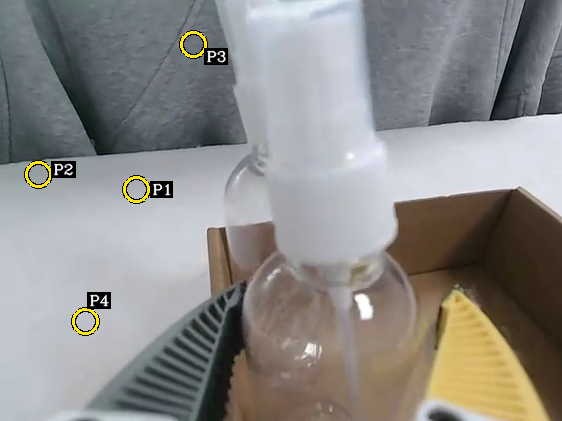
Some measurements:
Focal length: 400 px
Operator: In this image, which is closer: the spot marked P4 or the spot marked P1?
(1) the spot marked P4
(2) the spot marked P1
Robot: (1) the spot marked P4
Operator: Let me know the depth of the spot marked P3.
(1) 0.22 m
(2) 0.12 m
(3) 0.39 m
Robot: (3) 0.39 m
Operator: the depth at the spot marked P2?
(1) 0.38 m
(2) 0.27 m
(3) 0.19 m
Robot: (1) 0.38 m
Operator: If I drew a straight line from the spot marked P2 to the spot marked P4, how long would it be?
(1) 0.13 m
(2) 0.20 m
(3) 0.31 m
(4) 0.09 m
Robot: (2) 0.20 m
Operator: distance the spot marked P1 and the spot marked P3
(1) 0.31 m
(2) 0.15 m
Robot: (2) 0.15 m
